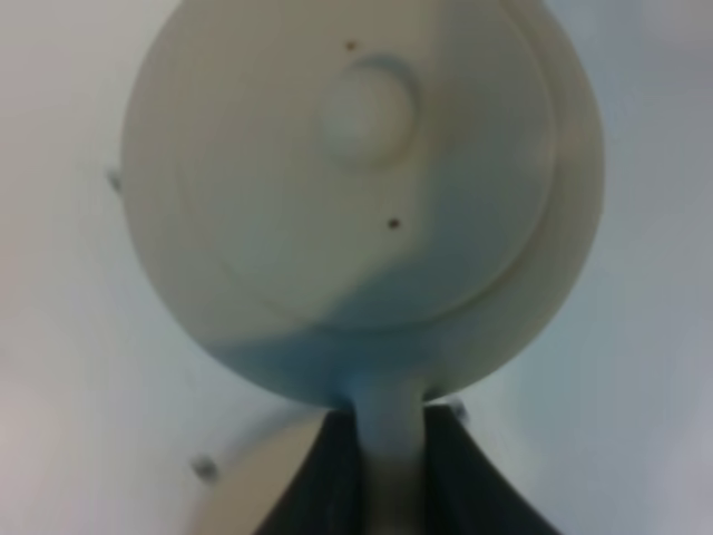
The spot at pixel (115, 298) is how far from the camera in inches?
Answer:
In camera coordinates, the spot at pixel (115, 298) has a depth of 9.1 inches.
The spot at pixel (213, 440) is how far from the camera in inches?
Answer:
In camera coordinates, the spot at pixel (213, 440) has a depth of 9.6 inches.
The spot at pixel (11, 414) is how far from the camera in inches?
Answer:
In camera coordinates, the spot at pixel (11, 414) has a depth of 9.0 inches.
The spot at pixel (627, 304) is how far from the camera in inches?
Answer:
In camera coordinates, the spot at pixel (627, 304) has a depth of 10.7 inches.
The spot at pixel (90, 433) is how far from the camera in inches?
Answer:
In camera coordinates, the spot at pixel (90, 433) has a depth of 9.2 inches.
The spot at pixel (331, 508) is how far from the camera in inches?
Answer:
In camera coordinates, the spot at pixel (331, 508) has a depth of 3.4 inches.
